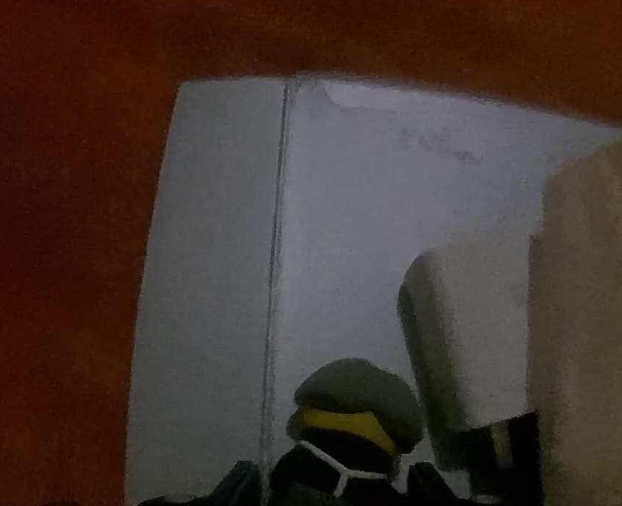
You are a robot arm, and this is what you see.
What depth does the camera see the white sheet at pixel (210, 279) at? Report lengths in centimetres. ~18.3 centimetres
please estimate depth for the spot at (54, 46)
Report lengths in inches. ~8.8 inches
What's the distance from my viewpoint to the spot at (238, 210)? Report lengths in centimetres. ~19.4 centimetres
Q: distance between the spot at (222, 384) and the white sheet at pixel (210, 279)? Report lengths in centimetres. ~3.6 centimetres
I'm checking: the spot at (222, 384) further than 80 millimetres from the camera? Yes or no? Yes
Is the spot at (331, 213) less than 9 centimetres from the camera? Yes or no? No
